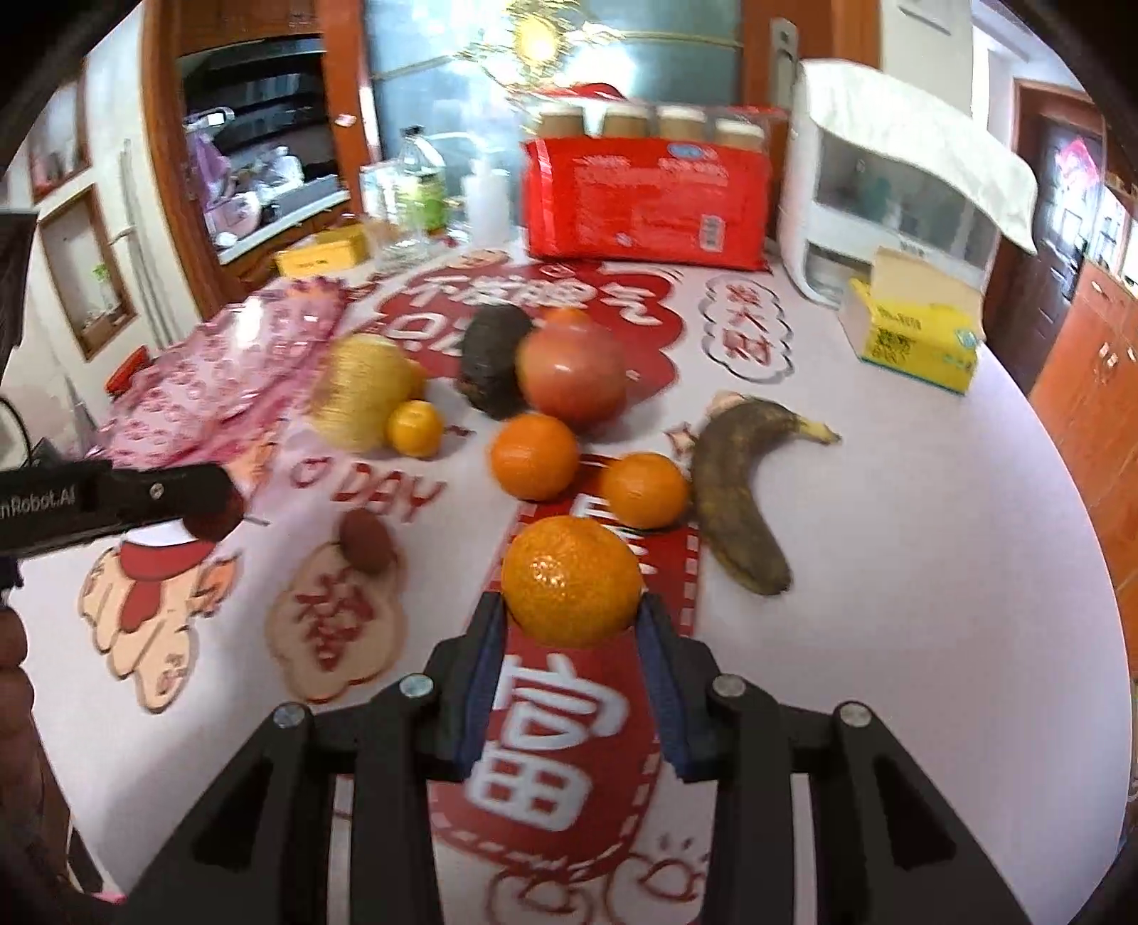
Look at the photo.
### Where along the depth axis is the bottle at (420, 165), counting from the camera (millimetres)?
491 millimetres

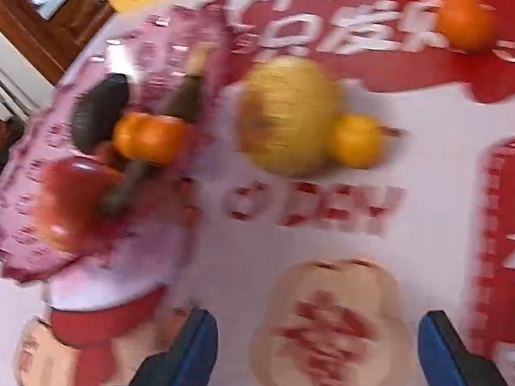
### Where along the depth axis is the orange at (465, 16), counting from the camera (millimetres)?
240 millimetres

